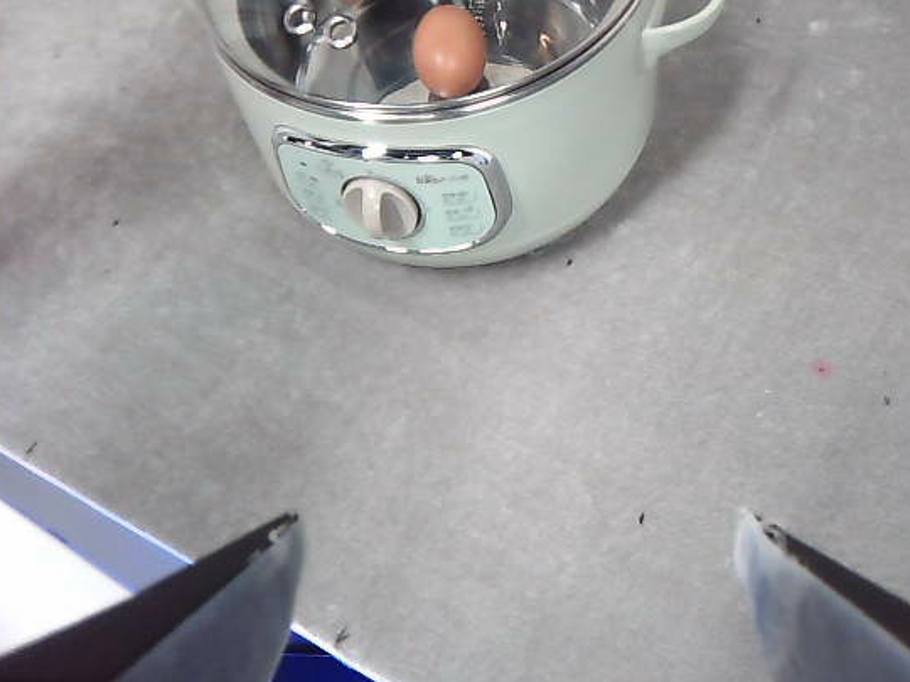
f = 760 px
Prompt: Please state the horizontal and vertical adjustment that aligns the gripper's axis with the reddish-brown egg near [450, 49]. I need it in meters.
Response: 0.047 meters to the left and 0.094 meters up

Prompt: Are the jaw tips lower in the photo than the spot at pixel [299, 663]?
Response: no

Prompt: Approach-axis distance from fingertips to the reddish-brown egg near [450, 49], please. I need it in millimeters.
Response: 349 millimeters

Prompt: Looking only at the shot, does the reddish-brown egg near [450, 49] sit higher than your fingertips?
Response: yes

